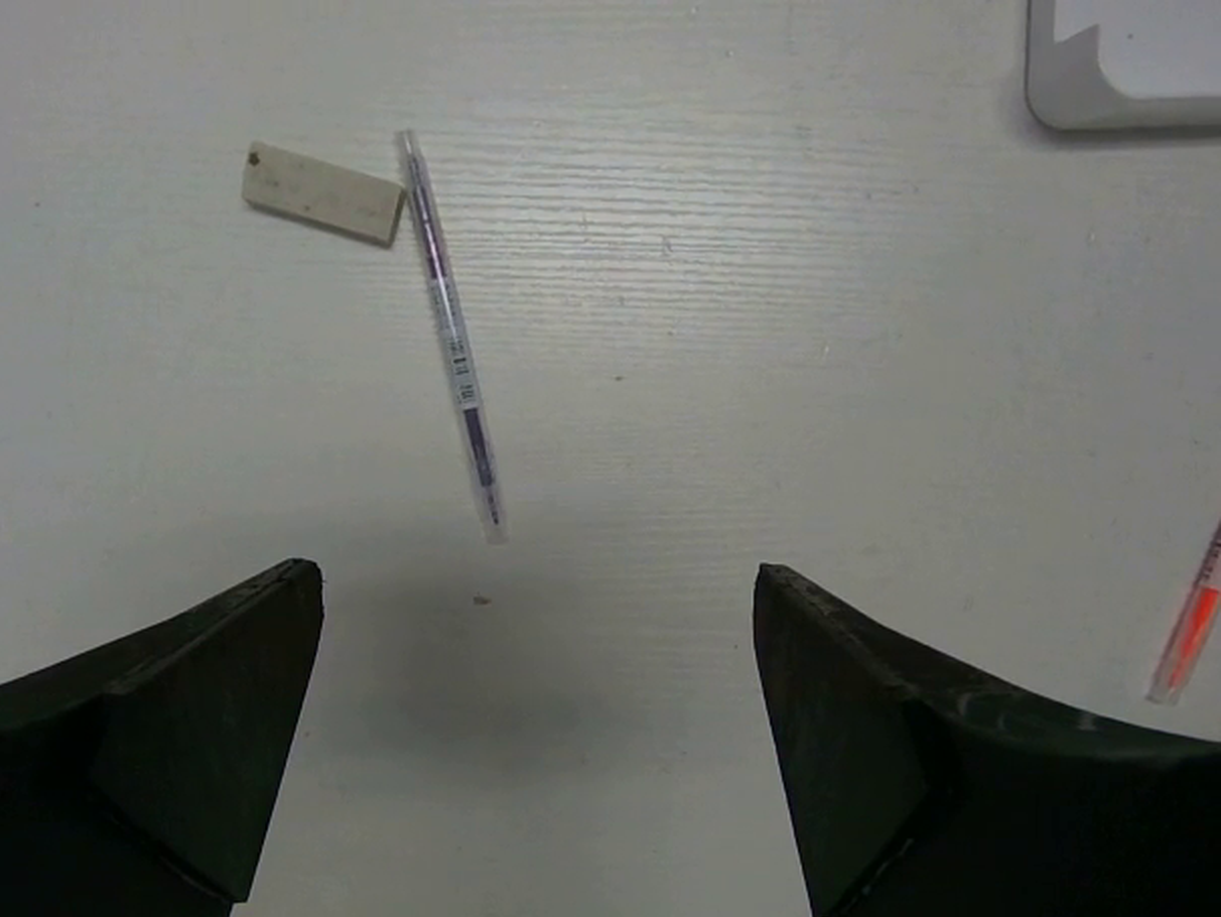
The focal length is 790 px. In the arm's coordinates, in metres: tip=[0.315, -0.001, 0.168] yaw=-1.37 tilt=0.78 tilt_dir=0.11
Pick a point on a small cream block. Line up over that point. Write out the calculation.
Small cream block: pixel (287, 182)
Where the gripper would land: (514, 490)
Offset right in the image ≈ -0.080 m
Offset up in the image ≈ 0.109 m
Image right, in the arm's axes = (cos(yaw), sin(yaw)) = (cos(-1.37), sin(-1.37)) = (0.199, -0.980)
Image up, in the arm's axes = (-sin(yaw), cos(yaw)) = (0.980, 0.199)
Move = offset right × image right + offset up × image up = -0.080 × (0.199, -0.980) + 0.109 × (0.980, 0.199) = (0.091, 0.100) m
New position = tip + move = (0.315, -0.001) + (0.091, 0.100) = (0.406, 0.099) m
Distance to move = √(0.091² + 0.100²) = 0.135 m
Lined up before the move (within 0.02 m)? 0.135 ≥ 0.02, so no
